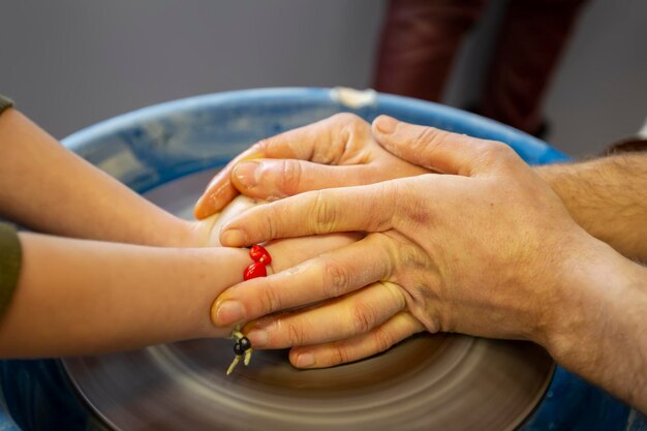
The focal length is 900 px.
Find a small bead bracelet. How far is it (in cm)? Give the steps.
Pixel: (248, 275)
Opposite edges: (230, 373), (260, 245)
Size in the image = sqrt((260 - 230)^2 + (373 - 245)^2) = 131 px
Actual size ≈ 6.0 cm
Depth = focal length * actual size / size in the image = 900 * 6.0 / 131 = 41.2 cm
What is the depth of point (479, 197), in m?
0.418
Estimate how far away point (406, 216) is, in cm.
42.2
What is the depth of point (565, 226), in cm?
41.9
